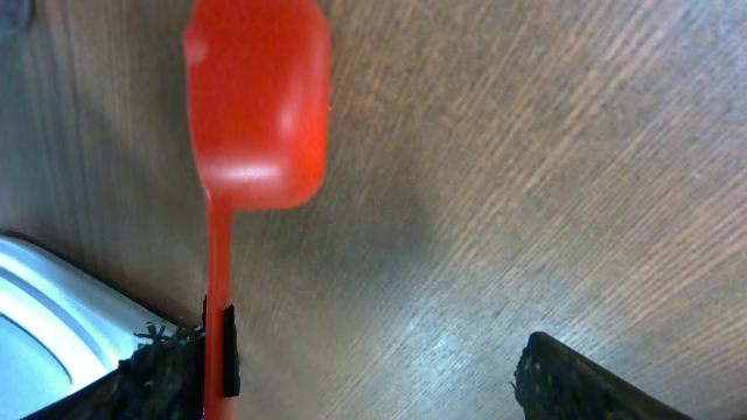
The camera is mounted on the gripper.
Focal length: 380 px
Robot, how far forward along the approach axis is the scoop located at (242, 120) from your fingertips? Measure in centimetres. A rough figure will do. About 2 cm.
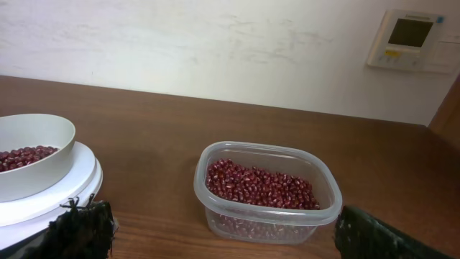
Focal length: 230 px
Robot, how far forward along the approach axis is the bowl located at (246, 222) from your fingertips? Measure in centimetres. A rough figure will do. About 11 cm.
